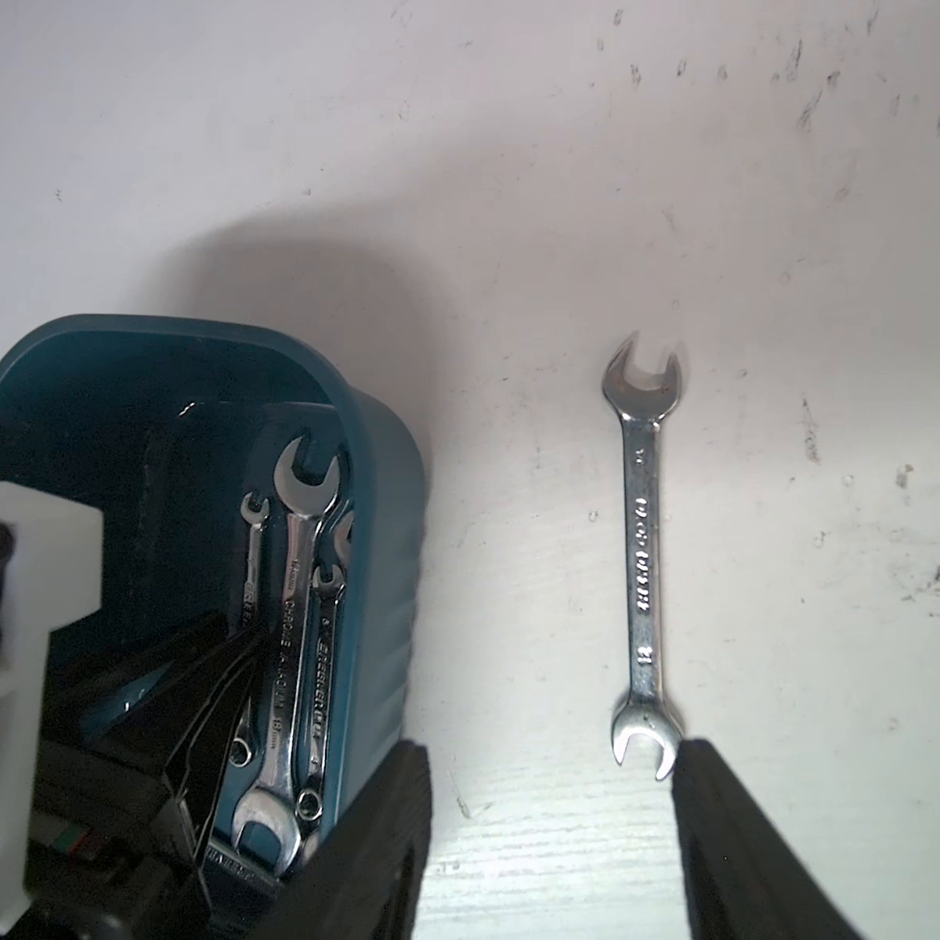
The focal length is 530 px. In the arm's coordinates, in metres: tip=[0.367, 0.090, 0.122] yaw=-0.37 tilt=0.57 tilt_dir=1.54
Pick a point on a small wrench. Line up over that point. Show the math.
Small wrench: at (254, 511)
Spot straight below the gripper: (607, 630)
Offset right in the picture ≈ -0.156 m
Offset up in the picture ≈ 0.042 m
Picture right, in the arm's axes = (cos(yaw), sin(yaw)) = (cos(-0.37), sin(-0.37)) = (0.932, -0.362)
Picture up, in the arm's axes = (-sin(yaw), cos(yaw)) = (0.362, 0.932)
Move = offset right × picture right + offset up × picture up = -0.156 × (0.932, -0.362) + 0.042 × (0.362, 0.932) = (-0.130, 0.096) m
New position = tip + move = (0.367, 0.090) + (-0.130, 0.096) = (0.237, 0.186) m
Distance to move = √((-0.130)² + 0.096²) = 0.162 m
Lined up before moving (within 0.02 m)? 0.162 ≥ 0.02, so no
